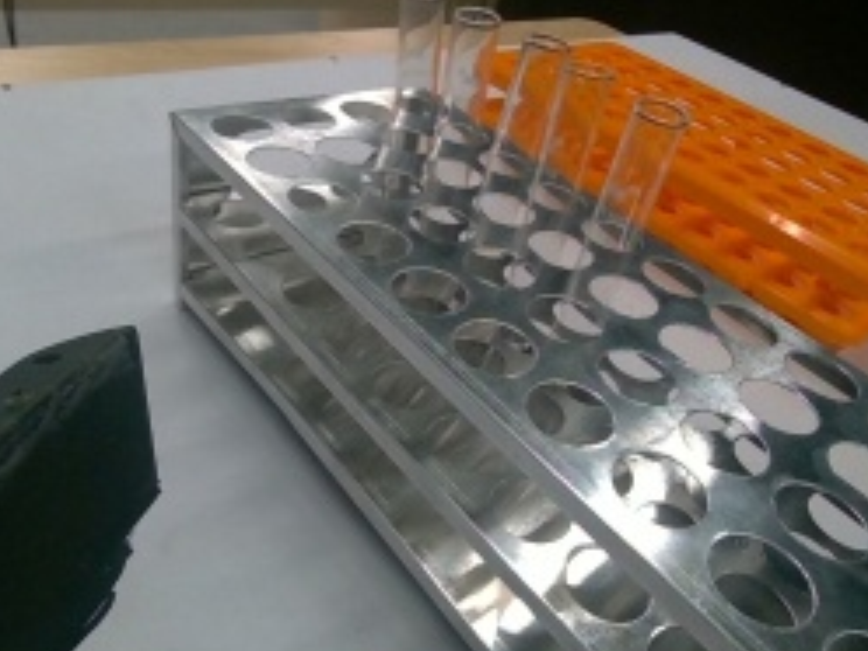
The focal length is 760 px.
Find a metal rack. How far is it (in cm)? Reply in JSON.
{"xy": [607, 453], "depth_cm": 14.8}
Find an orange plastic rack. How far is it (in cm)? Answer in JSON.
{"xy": [834, 243], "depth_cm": 31.3}
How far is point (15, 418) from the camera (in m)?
0.066
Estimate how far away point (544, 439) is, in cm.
14.8
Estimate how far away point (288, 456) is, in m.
0.226
